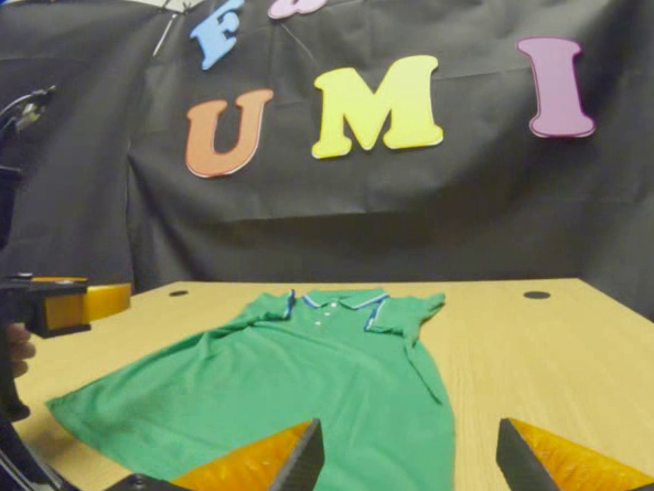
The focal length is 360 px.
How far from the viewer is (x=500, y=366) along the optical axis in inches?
13.07

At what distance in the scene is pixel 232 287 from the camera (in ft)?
2.908

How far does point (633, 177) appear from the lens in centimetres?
54.2

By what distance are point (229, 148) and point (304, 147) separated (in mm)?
257

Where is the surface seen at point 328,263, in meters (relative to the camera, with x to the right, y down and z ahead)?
(0.002, 0.051, 0.903)

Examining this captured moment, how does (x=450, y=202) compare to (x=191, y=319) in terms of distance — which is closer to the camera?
(x=191, y=319)

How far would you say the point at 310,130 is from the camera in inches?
35.93

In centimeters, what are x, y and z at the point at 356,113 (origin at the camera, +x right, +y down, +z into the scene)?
(6.0, -38.9, 85.6)

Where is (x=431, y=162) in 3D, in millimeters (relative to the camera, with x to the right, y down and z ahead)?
(231, -219, 763)

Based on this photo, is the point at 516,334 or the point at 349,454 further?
the point at 516,334

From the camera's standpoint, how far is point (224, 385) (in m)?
0.355

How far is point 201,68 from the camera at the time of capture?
1.080m

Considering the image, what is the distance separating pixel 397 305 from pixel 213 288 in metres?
0.512

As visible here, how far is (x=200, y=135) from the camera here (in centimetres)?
105.2

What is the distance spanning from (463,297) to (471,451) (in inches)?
17.42

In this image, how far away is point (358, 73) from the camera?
857 mm

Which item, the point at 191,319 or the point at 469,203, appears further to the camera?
the point at 469,203

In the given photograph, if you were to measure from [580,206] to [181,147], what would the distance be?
117.9 centimetres

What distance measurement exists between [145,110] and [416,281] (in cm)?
123.3

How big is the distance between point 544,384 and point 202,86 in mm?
1310

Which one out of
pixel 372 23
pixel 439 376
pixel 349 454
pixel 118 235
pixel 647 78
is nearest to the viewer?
pixel 349 454

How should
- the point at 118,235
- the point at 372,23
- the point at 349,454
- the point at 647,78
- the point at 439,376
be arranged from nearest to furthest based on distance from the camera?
1. the point at 349,454
2. the point at 439,376
3. the point at 647,78
4. the point at 372,23
5. the point at 118,235

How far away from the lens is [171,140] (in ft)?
3.599
